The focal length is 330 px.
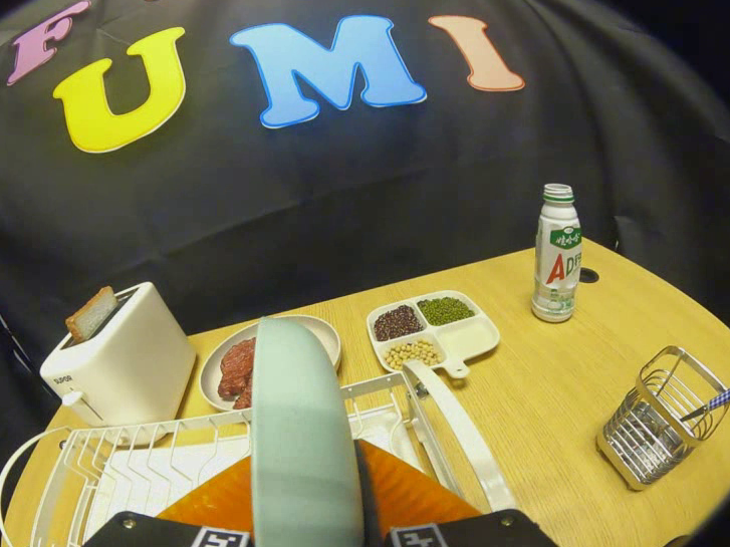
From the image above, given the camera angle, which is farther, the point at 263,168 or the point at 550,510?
the point at 263,168

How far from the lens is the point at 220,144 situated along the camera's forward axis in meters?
0.55

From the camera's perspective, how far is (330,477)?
75mm

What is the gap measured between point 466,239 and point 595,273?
1.061 feet

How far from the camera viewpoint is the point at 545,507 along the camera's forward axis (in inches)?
6.64

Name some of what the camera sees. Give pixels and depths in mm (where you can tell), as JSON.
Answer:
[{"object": "wire basket", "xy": [660, 421]}, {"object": "milk bottle", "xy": [557, 255], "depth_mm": 367}, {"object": "white toaster", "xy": [117, 369], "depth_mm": 271}, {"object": "pale green plate", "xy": [301, 465], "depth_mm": 75}, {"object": "white wire dish rack", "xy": [112, 465]}]

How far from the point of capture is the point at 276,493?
0.06 metres

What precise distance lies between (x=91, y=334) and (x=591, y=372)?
2.010ft

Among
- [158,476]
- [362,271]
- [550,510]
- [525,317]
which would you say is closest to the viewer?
[550,510]

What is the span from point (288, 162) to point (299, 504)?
640 mm

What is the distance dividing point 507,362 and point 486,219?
490 millimetres

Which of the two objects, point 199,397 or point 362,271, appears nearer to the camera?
point 199,397

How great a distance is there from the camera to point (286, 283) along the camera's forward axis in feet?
2.23

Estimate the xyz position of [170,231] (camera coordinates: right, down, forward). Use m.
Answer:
(-0.380, -0.109, 0.569)

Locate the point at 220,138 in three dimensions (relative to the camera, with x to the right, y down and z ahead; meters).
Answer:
(-0.264, -0.312, 0.544)

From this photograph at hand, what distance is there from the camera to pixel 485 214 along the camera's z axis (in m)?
0.74

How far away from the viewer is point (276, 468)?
7.1cm

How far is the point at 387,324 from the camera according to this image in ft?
1.53
